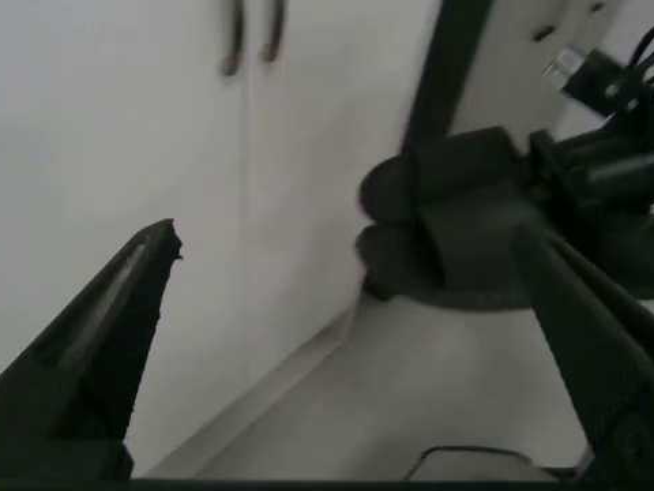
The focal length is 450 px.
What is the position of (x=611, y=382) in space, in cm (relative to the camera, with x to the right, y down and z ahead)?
(5.5, 2.6, 8.6)

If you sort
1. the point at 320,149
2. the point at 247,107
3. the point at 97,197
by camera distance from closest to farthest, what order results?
the point at 97,197 < the point at 247,107 < the point at 320,149

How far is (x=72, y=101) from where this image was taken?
0.712 feet

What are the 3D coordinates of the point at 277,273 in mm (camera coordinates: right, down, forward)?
(-52, 29, 457)

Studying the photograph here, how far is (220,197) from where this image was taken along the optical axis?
337 millimetres

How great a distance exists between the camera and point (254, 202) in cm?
37.3

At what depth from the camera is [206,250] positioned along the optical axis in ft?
1.158

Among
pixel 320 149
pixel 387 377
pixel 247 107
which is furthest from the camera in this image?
pixel 387 377

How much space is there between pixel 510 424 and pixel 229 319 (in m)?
0.632

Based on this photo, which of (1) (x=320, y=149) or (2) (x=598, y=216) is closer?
(2) (x=598, y=216)

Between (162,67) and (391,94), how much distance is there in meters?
0.287

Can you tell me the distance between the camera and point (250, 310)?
0.450 meters

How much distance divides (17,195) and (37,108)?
0.045 meters

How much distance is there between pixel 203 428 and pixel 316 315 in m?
0.197

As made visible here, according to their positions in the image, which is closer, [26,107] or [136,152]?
[26,107]

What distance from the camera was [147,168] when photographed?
10.72 inches

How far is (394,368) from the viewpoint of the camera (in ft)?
2.804

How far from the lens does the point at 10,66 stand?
0.618ft

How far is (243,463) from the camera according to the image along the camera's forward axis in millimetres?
679

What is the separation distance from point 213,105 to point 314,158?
5.40 inches

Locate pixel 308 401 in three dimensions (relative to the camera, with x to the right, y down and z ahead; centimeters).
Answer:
(-3.3, 27.5, 77.6)

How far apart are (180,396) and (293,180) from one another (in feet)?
0.772
